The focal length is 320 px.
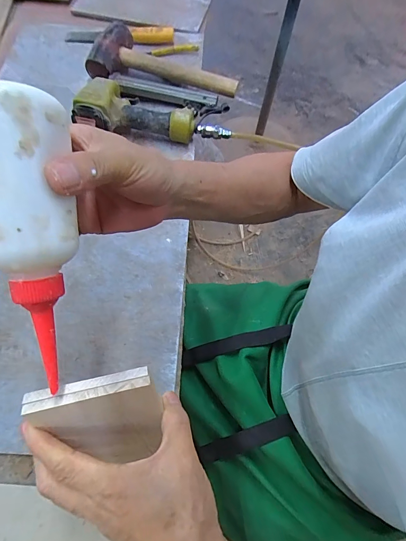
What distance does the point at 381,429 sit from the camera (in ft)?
0.80

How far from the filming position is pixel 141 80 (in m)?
0.60

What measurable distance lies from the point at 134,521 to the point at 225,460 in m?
0.27

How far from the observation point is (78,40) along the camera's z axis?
0.68 metres

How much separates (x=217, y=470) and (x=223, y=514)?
0.05 metres

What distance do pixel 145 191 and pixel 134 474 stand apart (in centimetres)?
19.5

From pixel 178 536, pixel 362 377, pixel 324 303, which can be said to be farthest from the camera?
pixel 324 303

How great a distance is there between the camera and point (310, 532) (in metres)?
0.37

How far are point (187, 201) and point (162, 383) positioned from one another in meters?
0.23

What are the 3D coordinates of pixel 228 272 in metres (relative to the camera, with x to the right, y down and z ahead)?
(0.094, 0.006, 1.204)

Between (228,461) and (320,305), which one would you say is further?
(228,461)

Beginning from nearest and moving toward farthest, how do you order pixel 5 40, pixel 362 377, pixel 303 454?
pixel 362 377 < pixel 303 454 < pixel 5 40

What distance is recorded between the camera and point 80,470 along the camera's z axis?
8.39 inches

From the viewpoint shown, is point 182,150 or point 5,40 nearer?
point 182,150

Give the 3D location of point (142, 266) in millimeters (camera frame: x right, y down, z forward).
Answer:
(-89, -6, 467)

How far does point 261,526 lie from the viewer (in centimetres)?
40.8

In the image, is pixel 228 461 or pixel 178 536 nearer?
pixel 178 536

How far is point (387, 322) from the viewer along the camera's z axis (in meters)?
0.23

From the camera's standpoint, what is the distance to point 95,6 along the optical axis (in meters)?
0.83

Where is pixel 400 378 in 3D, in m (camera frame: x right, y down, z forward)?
(0.139, 0.075, 0.224)

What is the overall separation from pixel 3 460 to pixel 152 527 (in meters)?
0.25

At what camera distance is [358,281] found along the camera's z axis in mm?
260

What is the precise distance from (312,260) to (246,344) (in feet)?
2.90
